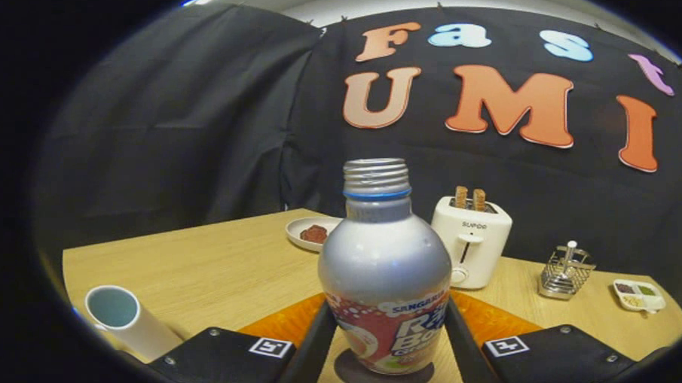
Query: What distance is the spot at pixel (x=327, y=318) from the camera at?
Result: About 0.113 m.
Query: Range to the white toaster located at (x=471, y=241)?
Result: It's 0.350 m away.
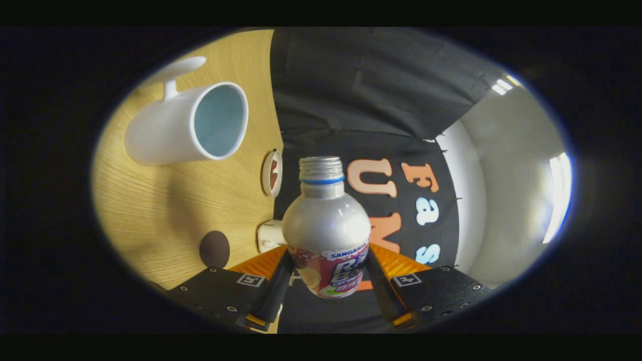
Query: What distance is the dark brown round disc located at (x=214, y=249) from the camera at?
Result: About 0.224 m.
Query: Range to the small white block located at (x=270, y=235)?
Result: It's 0.481 m away.
